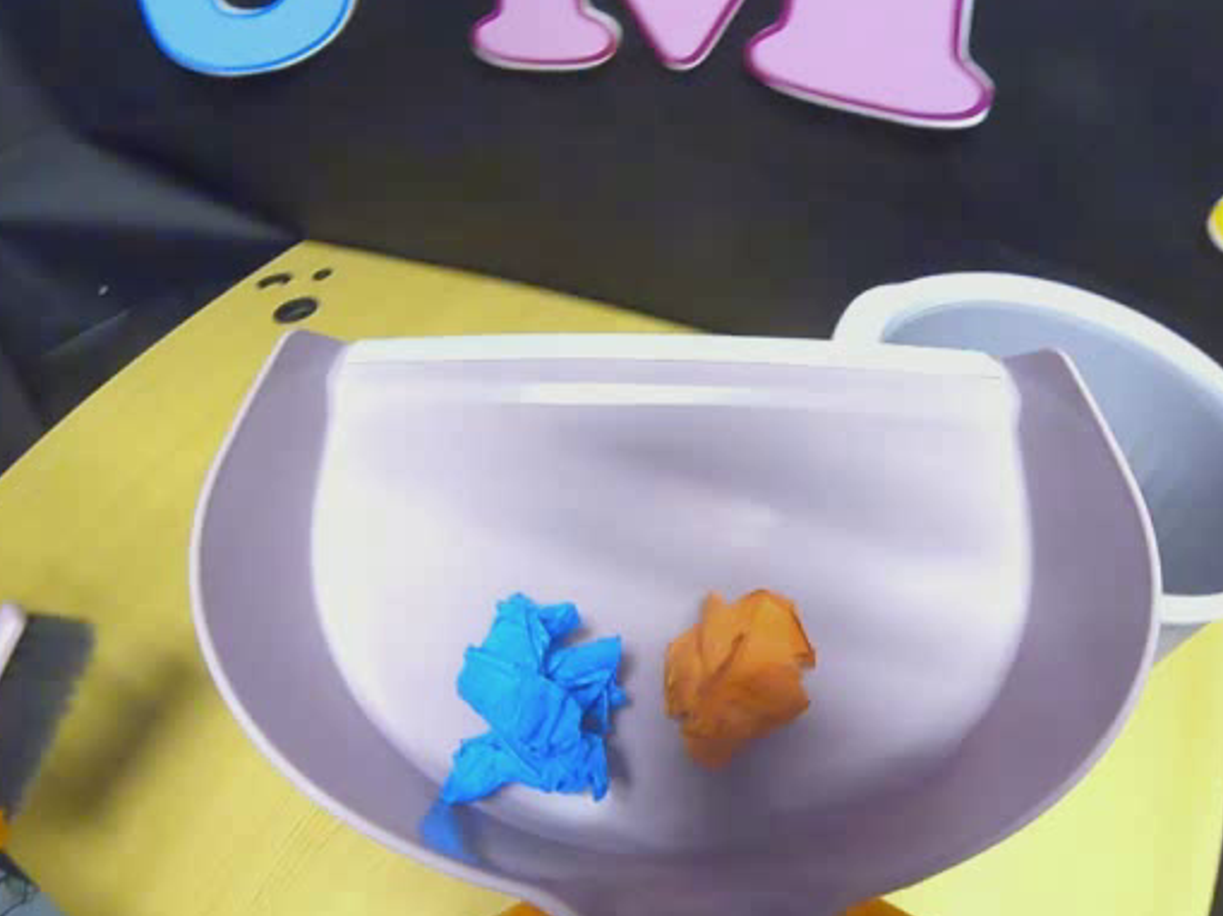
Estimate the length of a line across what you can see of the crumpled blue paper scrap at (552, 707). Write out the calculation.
Physical size ≈ 3.5 cm
Edge pixels: (459, 695), (616, 716)
Size in pixels = √((616 − 459)² + (716 − 695)²) = 158 px
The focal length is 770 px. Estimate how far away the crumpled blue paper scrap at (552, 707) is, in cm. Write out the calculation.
Distance = focal length × physical size ÷ size in pixels = 770 × 3.5 ÷ 158 = 17.1 cm
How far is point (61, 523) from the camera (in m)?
0.54
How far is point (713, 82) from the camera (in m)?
0.41
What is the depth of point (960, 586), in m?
0.18
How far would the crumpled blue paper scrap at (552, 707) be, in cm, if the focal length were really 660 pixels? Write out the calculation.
Distance = focal length × physical size ÷ size in pixels = 660 × 3.5 ÷ 158 = 14.6 cm
